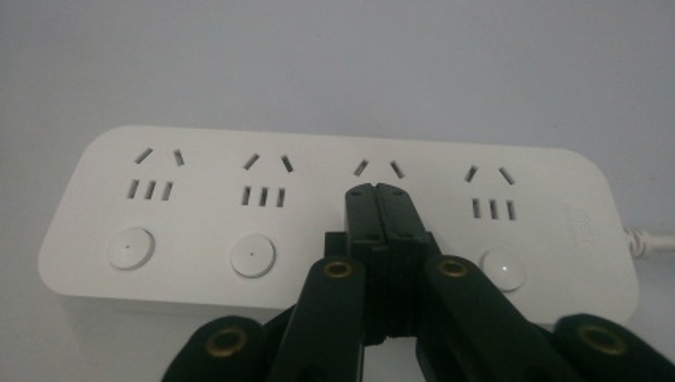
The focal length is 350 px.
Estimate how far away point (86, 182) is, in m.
0.129
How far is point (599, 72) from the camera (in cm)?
19.5
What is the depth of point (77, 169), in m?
0.131
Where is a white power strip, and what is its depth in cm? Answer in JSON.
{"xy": [198, 212], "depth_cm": 12.4}
